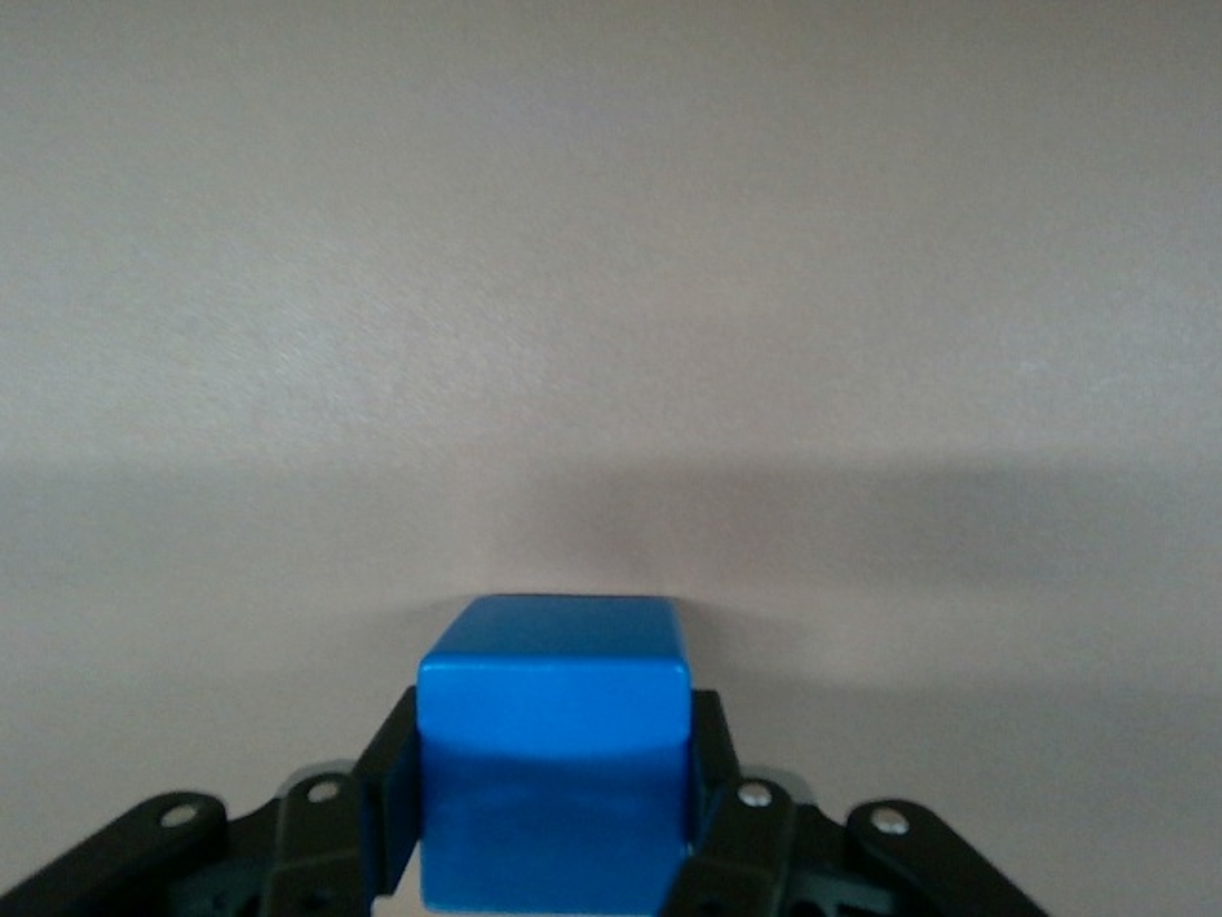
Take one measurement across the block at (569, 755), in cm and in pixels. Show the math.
Physical span ~ 5.0 cm
Endpoints: (421, 755), (690, 755)
Apparent span = 690 - 421 = 269 px
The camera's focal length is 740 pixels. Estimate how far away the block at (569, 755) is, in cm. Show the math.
Distance from the camera = focal length * physical span / apparent span = 740 * 5.0 / 269 = 13.8 cm
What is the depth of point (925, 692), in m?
0.18
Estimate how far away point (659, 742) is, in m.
0.14
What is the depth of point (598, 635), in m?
0.15
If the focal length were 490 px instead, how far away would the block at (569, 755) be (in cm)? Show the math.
Distance from the camera = focal length * physical span / apparent span = 490 * 5.0 / 269 = 9.1 cm
